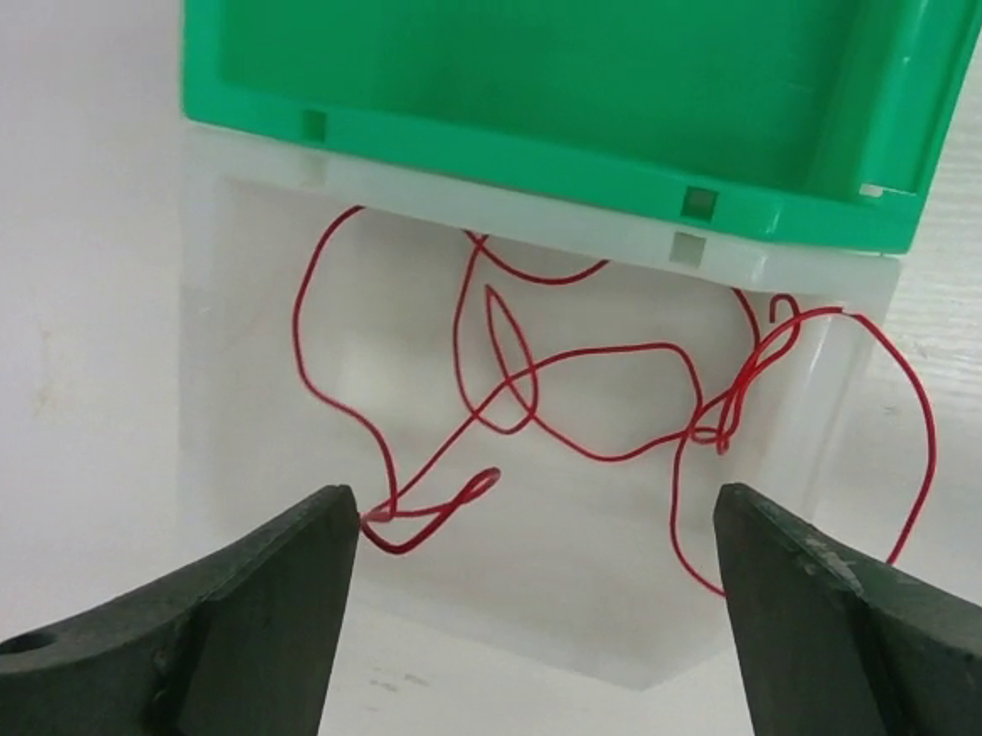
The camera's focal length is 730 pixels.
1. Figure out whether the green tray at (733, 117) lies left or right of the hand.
Right.
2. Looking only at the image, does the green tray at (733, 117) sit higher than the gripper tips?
Yes.
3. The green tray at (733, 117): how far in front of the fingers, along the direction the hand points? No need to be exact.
Something like 5 inches.
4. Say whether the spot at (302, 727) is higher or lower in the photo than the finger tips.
The spot at (302, 727) is lower in the photo.
